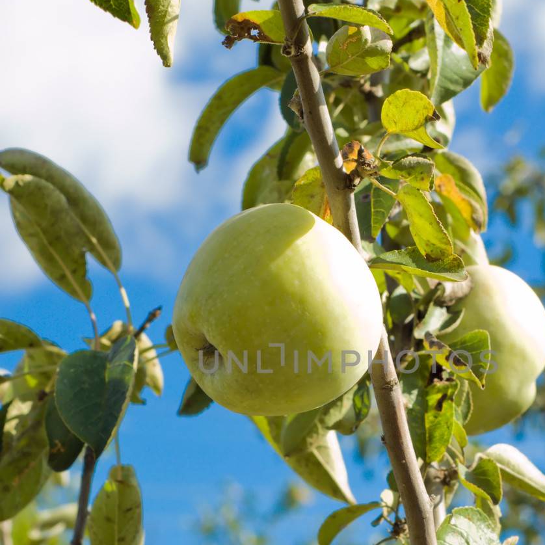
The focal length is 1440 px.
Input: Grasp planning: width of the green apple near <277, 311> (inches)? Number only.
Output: 2.7
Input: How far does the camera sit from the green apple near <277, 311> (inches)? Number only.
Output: 18.5
